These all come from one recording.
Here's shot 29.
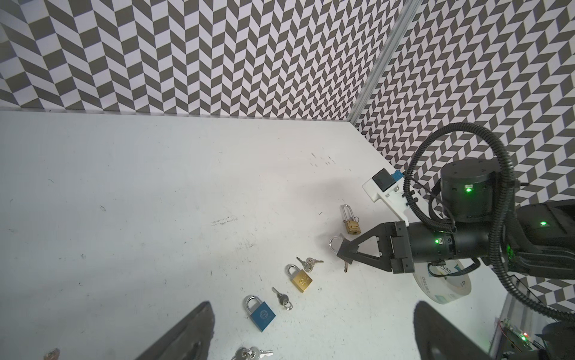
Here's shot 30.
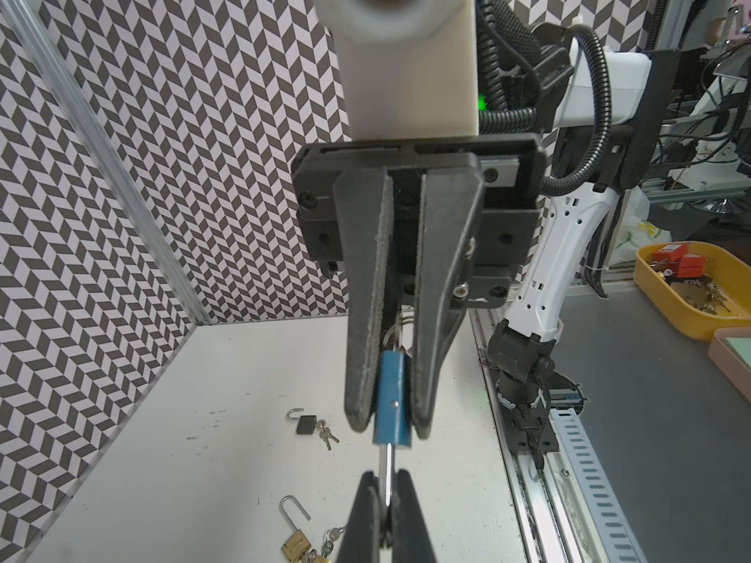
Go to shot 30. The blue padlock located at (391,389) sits 3cm from the gripper's fingertips.
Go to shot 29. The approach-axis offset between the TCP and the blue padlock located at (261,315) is 11cm.
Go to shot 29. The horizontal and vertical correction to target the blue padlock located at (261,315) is 6cm to the left and 16cm down.
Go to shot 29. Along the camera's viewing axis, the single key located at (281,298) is 29cm out.
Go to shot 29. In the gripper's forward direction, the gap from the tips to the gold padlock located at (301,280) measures 17cm.
